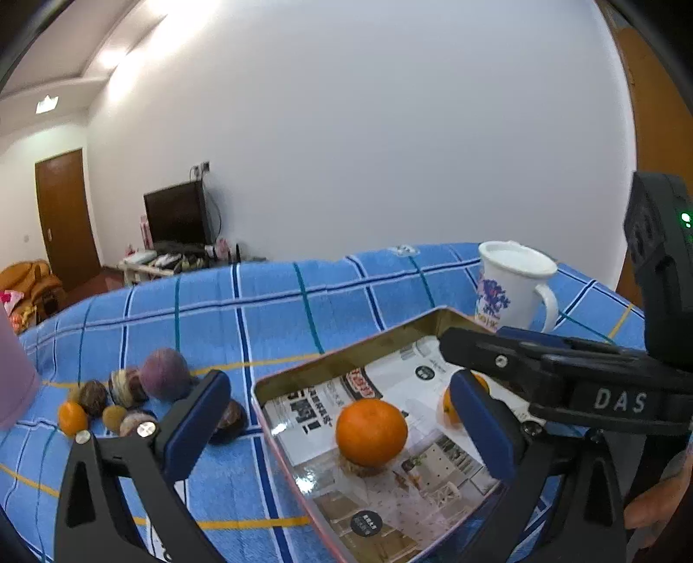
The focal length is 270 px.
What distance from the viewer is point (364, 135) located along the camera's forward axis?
106.0 centimetres

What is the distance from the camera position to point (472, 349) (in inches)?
4.24

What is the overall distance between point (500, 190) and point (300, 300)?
1.079 metres

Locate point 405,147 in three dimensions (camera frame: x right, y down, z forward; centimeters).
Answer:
(29.5, -66.5, 101.8)

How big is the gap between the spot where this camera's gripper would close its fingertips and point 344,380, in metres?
0.098

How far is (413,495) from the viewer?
5.11 inches

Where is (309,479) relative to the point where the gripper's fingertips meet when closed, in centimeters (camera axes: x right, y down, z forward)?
(-1.9, 8.7, 1.5)

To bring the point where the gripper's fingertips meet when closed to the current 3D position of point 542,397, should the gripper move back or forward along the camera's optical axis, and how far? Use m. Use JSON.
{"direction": "back", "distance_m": 0.065}

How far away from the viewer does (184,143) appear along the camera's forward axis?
1.431 m

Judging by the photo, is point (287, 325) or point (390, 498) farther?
point (287, 325)

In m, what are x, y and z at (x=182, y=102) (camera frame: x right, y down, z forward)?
(-1.136, -1.415, 1.286)

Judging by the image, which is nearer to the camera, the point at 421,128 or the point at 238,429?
the point at 238,429

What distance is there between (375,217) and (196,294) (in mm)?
1067

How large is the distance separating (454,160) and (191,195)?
1516 mm

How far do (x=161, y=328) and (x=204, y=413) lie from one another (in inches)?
9.35

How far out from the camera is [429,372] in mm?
234

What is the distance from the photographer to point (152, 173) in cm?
167.9

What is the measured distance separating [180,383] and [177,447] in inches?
6.60

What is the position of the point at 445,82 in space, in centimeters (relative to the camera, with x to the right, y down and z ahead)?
(45.9, -92.7, 79.7)

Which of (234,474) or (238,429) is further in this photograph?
(238,429)

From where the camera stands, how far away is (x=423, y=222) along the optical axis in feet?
3.753

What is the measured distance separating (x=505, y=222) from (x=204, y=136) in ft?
6.018

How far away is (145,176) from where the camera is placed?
5.668ft

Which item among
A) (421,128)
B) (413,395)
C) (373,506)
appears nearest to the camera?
(373,506)

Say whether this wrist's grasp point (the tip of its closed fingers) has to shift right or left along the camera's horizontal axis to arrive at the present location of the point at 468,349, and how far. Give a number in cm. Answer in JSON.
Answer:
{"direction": "right", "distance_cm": 6.0}

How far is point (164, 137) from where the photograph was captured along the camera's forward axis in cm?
147.7

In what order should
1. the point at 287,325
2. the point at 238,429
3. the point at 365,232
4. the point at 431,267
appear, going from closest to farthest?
the point at 238,429, the point at 287,325, the point at 431,267, the point at 365,232
